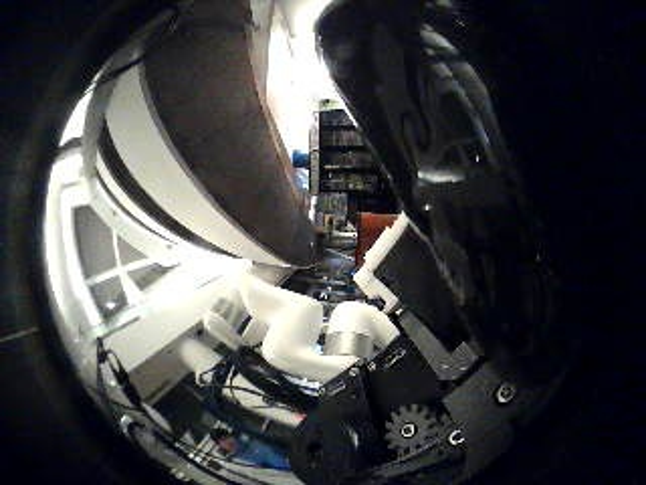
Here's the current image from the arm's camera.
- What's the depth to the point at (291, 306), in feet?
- 0.9ft.
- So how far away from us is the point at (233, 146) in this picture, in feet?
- 4.8ft.
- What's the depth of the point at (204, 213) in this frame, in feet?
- 5.1ft.
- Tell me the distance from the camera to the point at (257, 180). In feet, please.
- 6.7ft.
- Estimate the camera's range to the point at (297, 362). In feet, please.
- 0.6ft.
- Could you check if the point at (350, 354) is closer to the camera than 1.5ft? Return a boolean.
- True
